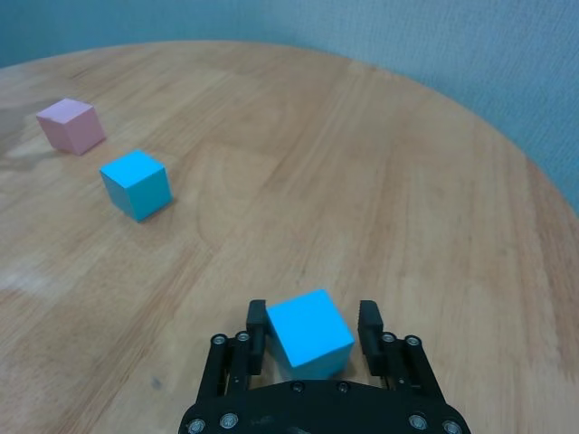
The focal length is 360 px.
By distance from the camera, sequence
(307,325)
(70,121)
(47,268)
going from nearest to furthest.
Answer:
1. (307,325)
2. (47,268)
3. (70,121)

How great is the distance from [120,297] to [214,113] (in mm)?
208

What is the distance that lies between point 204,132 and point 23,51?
1.069m

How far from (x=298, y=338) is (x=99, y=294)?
12.0cm

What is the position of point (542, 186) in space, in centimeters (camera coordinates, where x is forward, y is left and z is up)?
(28.3, -20.2, 2.6)

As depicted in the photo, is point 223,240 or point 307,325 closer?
point 307,325

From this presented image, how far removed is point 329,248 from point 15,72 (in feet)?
1.333

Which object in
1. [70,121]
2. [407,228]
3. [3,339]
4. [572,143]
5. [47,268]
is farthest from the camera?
[572,143]

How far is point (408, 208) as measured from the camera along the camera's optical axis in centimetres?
25.9

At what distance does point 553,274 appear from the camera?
8.67 inches

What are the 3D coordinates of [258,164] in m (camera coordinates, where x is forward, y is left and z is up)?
(0.290, 0.025, 0.045)

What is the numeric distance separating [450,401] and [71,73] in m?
0.464

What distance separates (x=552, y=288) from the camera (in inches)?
8.36

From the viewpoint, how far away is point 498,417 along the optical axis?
16.1 centimetres

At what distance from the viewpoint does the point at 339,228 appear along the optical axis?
9.55 inches

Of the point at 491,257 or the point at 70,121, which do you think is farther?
the point at 70,121

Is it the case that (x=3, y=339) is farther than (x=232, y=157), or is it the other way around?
(x=232, y=157)

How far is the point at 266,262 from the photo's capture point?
22.0cm

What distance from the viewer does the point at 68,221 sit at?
0.778 ft

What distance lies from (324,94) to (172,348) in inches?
11.82

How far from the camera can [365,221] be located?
9.76 inches

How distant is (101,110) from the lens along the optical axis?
341mm

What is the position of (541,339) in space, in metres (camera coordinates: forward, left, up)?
(0.189, -0.135, -0.064)
